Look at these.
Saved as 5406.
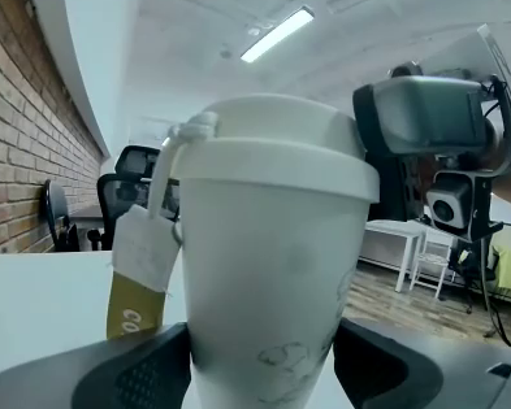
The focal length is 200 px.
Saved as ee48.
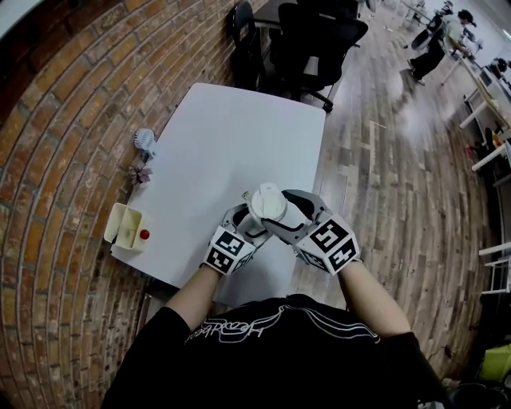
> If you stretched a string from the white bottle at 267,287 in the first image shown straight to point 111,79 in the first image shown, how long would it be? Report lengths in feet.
roughly 6.8 feet
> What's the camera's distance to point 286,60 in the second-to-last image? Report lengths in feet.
The depth is 9.5 feet.
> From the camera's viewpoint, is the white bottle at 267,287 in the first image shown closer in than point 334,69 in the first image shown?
yes
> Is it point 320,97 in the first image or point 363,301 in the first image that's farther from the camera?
Farther: point 320,97 in the first image
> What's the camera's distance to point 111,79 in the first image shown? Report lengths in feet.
Roughly 4.4 feet.
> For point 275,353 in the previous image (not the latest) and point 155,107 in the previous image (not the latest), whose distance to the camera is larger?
point 155,107 in the previous image (not the latest)
